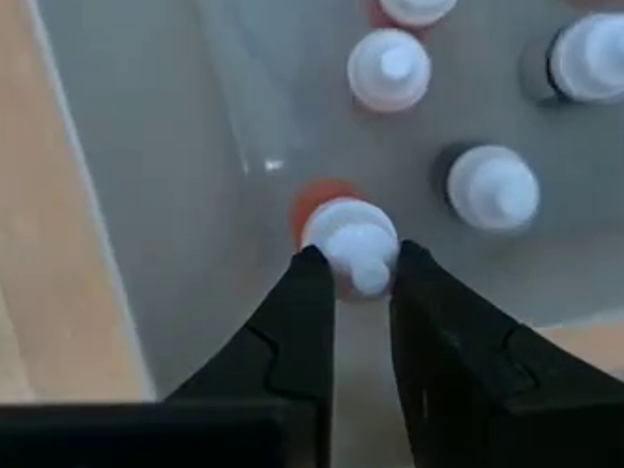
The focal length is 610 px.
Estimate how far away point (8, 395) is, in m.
0.188
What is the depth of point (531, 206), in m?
0.143
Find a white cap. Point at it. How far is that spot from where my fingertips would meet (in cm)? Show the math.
Where the fingertips would meet: pixel (353, 268), depth ≈ 11.0 cm
White cap: pixel (606, 58), depth ≈ 14.0 cm
Ahead = object depth − fingertip depth = 14.0 − 11.0 = 3.0 cm
Right of the fingertips ≈ 6.1 cm
Down from the fingertips ≈ -4.3 cm
Distance = √(ahead² + right² + down²) = √(3.0² + 6.1² + (-4.3)²) = 8.0 cm
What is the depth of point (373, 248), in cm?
10.0
